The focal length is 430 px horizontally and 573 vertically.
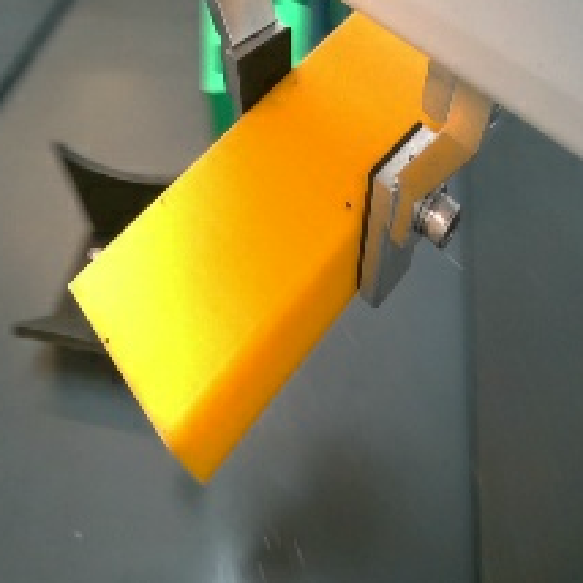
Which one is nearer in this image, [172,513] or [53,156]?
[172,513]

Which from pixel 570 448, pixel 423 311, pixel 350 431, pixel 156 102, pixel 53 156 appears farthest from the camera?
pixel 156 102

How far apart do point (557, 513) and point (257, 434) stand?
18.4 centimetres

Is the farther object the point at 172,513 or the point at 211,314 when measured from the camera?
the point at 172,513

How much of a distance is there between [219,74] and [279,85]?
10.99 inches

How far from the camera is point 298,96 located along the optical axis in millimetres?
140

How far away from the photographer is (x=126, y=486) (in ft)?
0.931

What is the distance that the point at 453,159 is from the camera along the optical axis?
0.107 metres

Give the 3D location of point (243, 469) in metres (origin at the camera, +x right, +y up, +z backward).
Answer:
(-0.032, -0.090, -0.287)

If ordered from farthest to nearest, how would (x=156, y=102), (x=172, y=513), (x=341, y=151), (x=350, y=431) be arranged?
(x=156, y=102) → (x=350, y=431) → (x=172, y=513) → (x=341, y=151)

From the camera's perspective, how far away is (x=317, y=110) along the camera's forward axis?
137mm

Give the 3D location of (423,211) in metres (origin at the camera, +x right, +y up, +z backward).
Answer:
(0.036, 0.016, -0.114)

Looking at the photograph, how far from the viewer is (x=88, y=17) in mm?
537

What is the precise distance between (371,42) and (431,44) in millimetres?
83

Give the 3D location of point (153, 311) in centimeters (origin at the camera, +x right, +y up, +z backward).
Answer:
(-3.6, -0.4, -11.2)

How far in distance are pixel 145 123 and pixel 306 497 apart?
32.9cm

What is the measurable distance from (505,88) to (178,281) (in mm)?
83

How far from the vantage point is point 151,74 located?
18.99 inches

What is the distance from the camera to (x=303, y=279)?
0.377 ft

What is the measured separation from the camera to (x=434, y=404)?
0.303 m

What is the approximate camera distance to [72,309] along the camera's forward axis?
0.339 metres

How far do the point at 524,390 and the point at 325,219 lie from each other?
0.700ft

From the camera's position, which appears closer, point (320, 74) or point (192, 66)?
point (320, 74)
